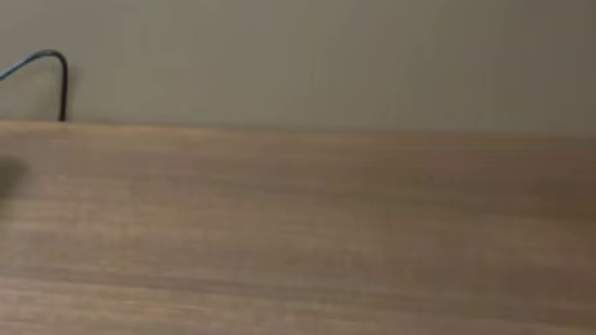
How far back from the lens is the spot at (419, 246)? 49.0 cm
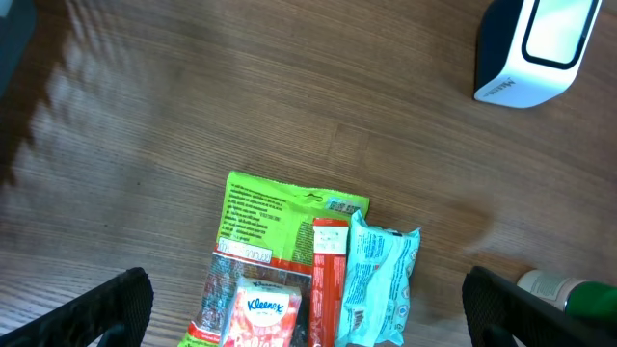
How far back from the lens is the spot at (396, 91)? 35.0 cm
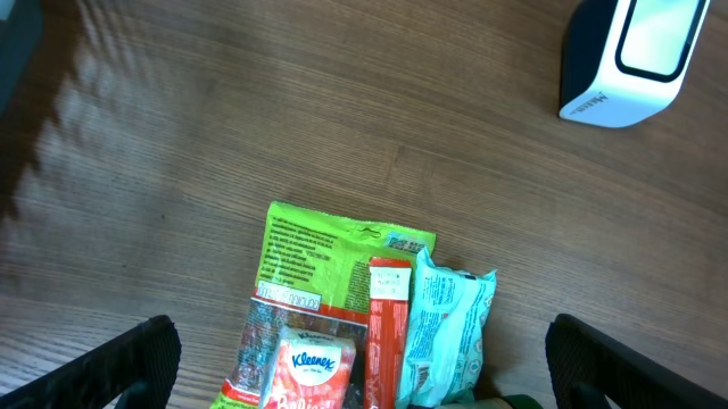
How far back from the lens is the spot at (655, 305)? 37.9 cm
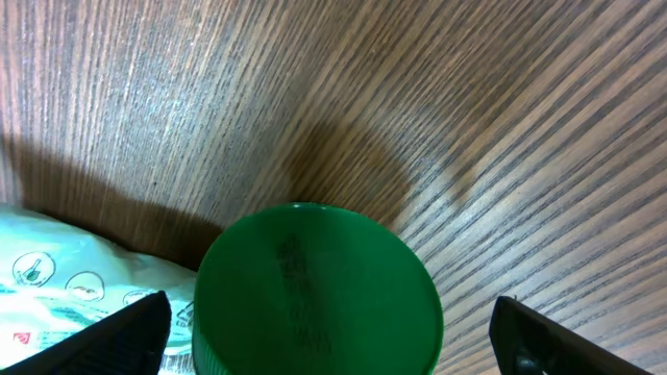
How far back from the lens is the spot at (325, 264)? 9.4 cm
